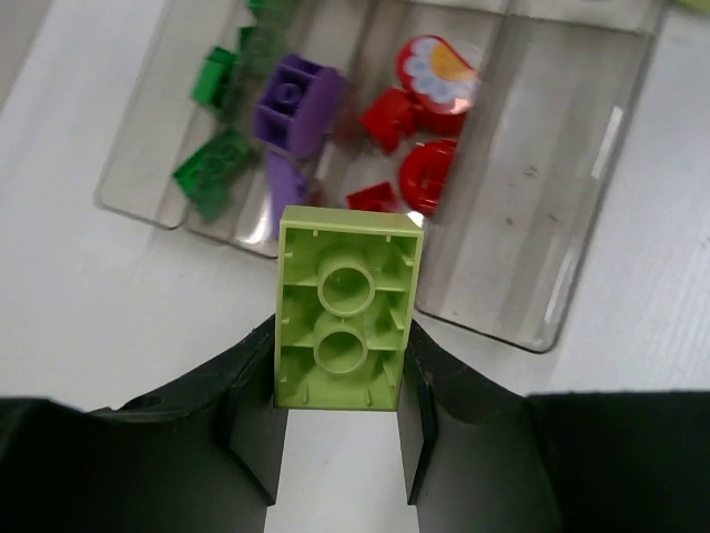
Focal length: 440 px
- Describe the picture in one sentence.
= A dark two-fingered gripper holds a light green toy brick with its hollow underside showing, above a white surface with a clear divided tray of green, purple and red pieces.
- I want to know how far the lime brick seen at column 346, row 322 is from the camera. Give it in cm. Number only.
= 10.7
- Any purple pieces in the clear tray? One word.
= Yes
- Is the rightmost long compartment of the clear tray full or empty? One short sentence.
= It's empty apart from a few small dark specks.
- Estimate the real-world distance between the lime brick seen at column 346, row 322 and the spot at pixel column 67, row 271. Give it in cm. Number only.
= 37.5
